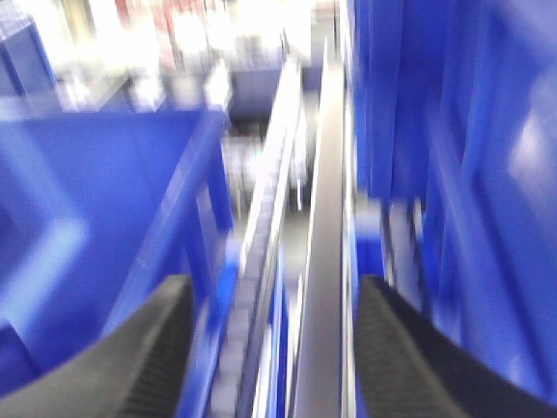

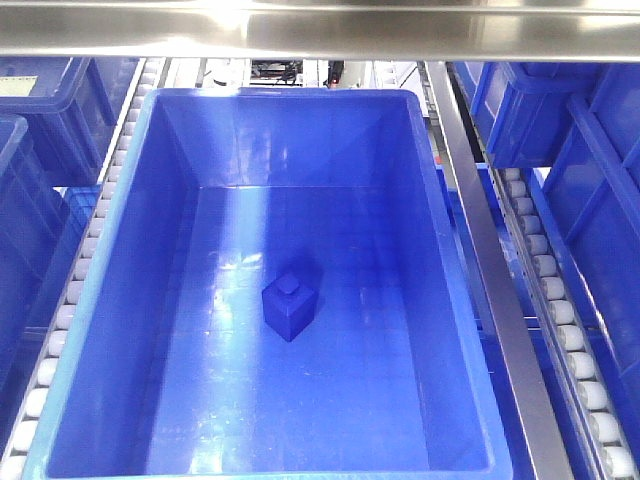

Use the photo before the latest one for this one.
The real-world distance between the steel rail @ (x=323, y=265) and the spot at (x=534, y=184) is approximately 28.0 cm.
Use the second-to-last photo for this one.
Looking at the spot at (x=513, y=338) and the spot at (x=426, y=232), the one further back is the spot at (x=426, y=232).
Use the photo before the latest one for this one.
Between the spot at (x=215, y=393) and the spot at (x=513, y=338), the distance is 22.6 cm.
